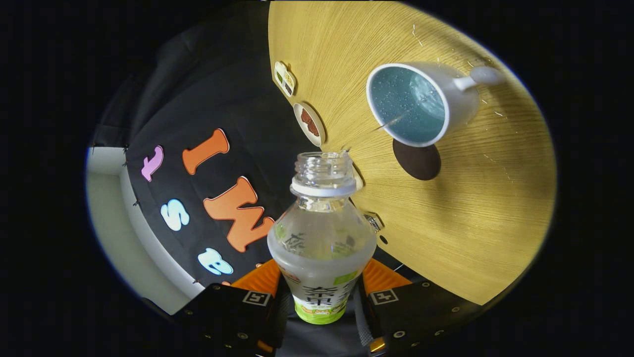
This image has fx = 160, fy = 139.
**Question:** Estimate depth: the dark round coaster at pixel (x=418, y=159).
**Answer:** 22.4cm

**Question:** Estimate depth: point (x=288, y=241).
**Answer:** 7.8cm

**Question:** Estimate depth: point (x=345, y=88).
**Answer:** 26.3cm

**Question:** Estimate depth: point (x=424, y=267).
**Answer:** 40.1cm

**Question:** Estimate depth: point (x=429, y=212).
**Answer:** 26.8cm

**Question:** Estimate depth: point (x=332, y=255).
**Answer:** 7.2cm

